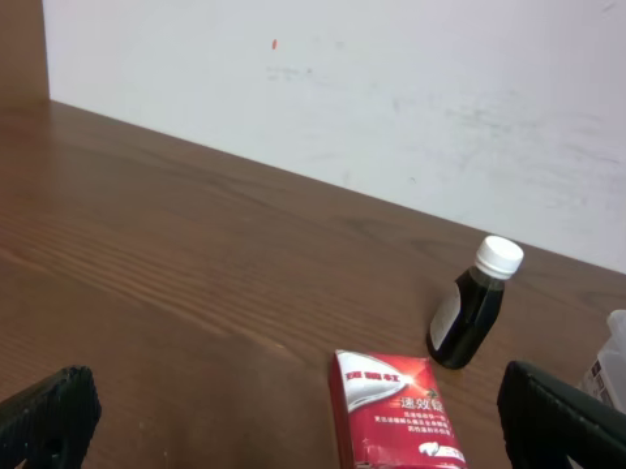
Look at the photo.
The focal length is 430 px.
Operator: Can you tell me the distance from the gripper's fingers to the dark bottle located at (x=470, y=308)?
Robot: 27.3 cm
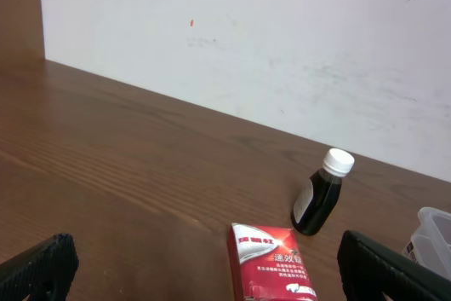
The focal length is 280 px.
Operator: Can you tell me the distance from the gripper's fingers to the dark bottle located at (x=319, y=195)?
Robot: 27.3 cm
